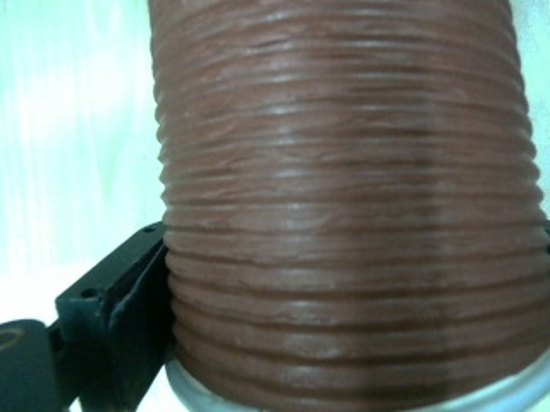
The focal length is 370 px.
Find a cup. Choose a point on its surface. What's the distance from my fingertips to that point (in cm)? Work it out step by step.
Where the fingertips would meet: at (353, 231), depth ~ 11.4 cm
Cup: at (353, 172), depth ~ 5.2 cm
Ahead = object depth - fingertip depth = 5.2 - 11.4 = -6.2 cm
Right of the fingertips ~ -0.5 cm
Down from the fingertips ~ -1.2 cm
Straight-line distance = sqrt(ahead**2 + right**2 + down**2) = sqrt((-6.2)**2 + (-0.5)**2 + (-1.2)**2) = 6.3 cm
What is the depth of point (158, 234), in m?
0.08
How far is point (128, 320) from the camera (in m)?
0.06
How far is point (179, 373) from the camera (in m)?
0.07
